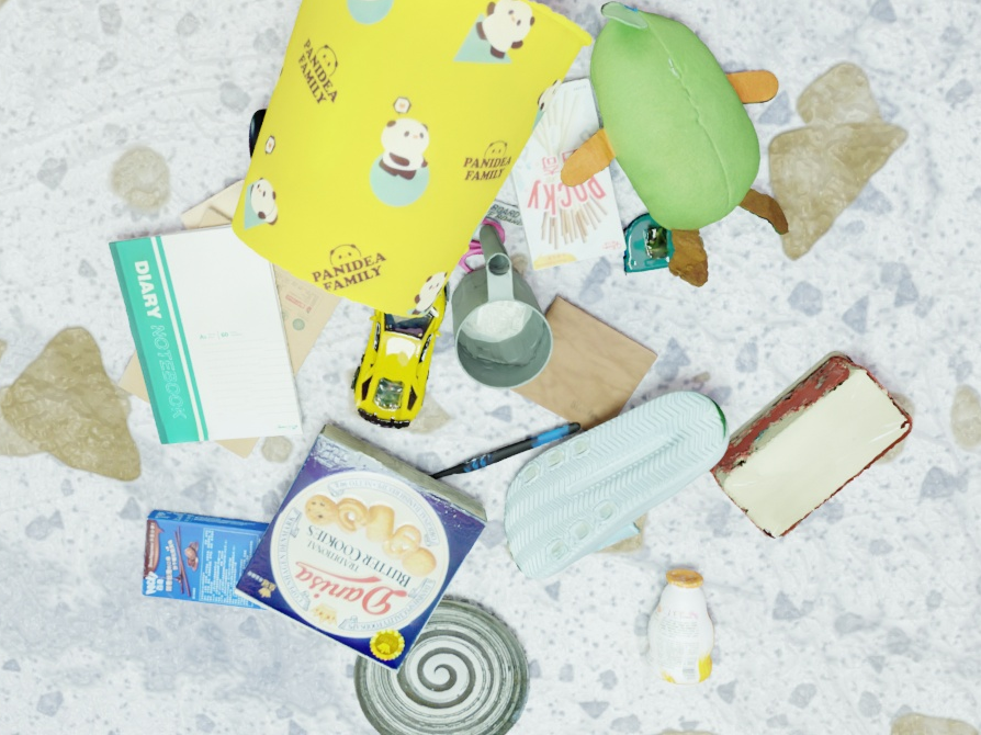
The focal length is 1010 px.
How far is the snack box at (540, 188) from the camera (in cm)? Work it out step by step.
Edge pixels: (552, 89), (589, 259)
Real size ≈ 15.6 cm
Size in pixels = √((589 − 552)² + (259 − 89)²) = 174 px
Depth = focal length × real size / size in pixels = 1010 × 15.6 / 174 = 90.6 cm
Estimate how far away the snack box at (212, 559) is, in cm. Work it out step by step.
Edge pixels: (146, 522), (263, 535)
Real size ≈ 11.8 cm
Size in pixels = √((263 − 146)² + (535 − 522)²) = 118 px
Depth = focal length × real size / size in pixels = 1010 × 11.8 / 118 = 101.0 cm
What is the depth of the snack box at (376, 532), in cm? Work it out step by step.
Edge pixels: (410, 464), (317, 632)
Real size ≈ 18.4 cm
Size in pixels = √((410 − 317)² + (632 − 464)²) = 192 px
Depth = focal length × real size / size in pixels = 1010 × 18.4 / 192 = 96.8 cm
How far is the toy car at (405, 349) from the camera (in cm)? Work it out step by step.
Edge pixels: (439, 290), (408, 426)
Real size ≈ 13.2 cm
Size in pixels = √((439 − 408)² + (426 − 290)²) = 139 px
Depth = focal length × real size / size in pixels = 1010 × 13.2 / 139 = 95.9 cm
